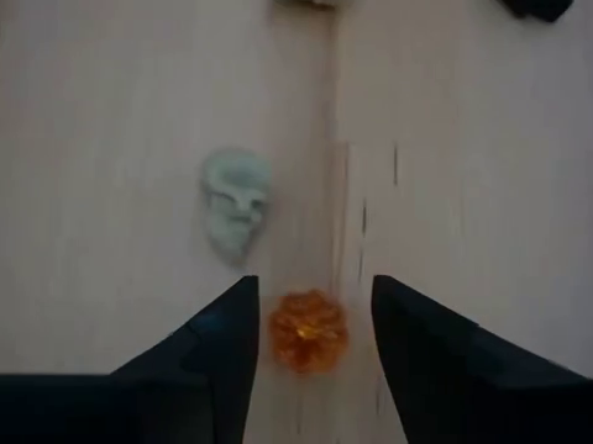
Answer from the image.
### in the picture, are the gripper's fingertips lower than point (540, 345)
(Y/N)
N

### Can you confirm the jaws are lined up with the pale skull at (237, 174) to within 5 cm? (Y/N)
Y

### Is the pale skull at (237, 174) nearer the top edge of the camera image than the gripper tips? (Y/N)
Y

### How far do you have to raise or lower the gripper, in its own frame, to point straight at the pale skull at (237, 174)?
2.5 cm up

